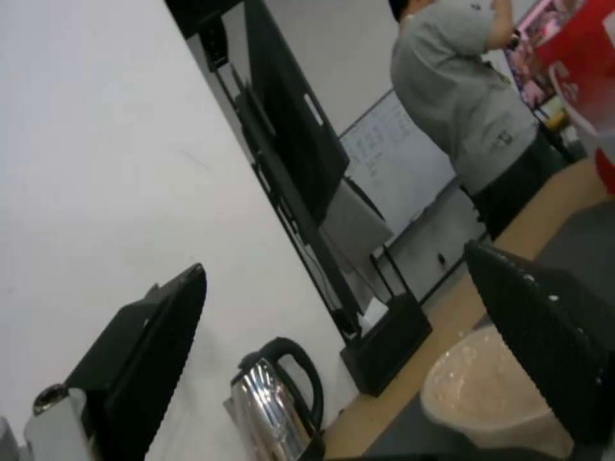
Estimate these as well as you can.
**For this image, determine the depth of pixel (47, 99). Answer in centimetres. Answer in JSON.**
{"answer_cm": 82}

**25 cm — is the bowl at (487, 396) closer than that to the camera? Answer in JSON.**
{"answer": false}

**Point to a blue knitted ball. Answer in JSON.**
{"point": null}

